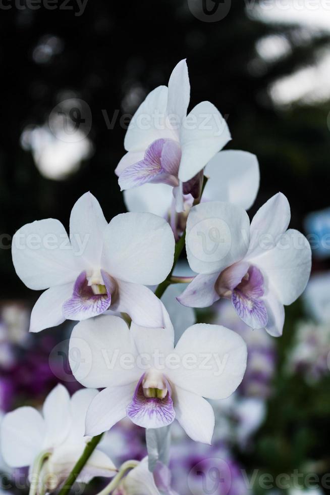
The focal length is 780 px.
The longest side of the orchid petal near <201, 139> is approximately 3 centimetres.
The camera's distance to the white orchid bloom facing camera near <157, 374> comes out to 31 centimetres.
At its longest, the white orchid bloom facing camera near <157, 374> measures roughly 7 centimetres.
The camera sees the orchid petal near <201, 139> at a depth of 29 centimetres.
